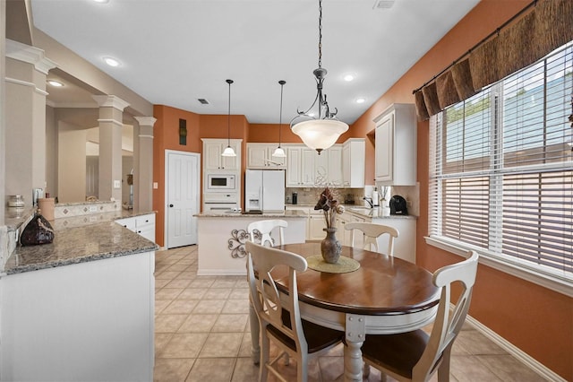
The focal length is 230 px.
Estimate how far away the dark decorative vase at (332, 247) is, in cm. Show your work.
Opposite edges: (331, 227), (331, 263)
Physical size ≈ 23.4 cm
Apparent size = 263 − 227 = 36 px
Distance = focal length × physical size ÷ apparent size = 230 × 23.4 ÷ 36 = 149.5 cm
